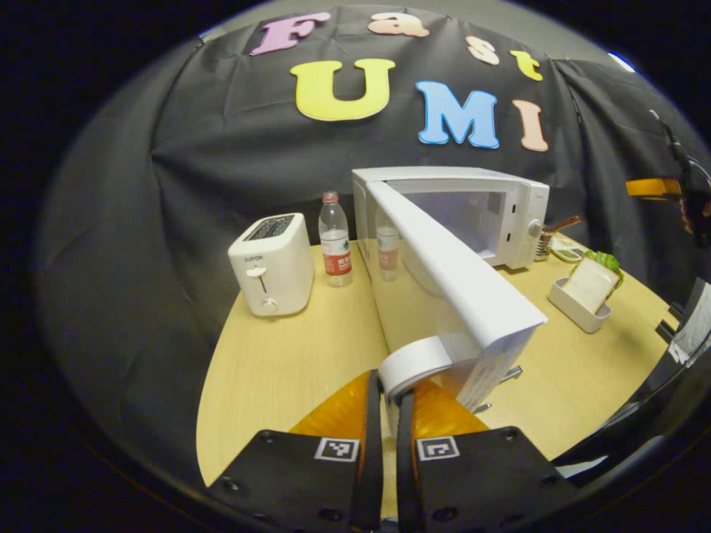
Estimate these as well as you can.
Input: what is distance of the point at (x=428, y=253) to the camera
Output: 0.151 m
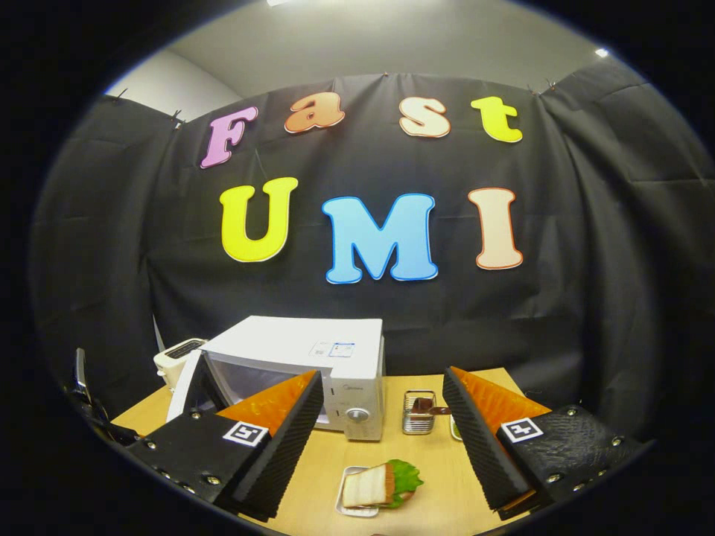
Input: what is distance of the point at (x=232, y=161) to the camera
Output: 0.705 m
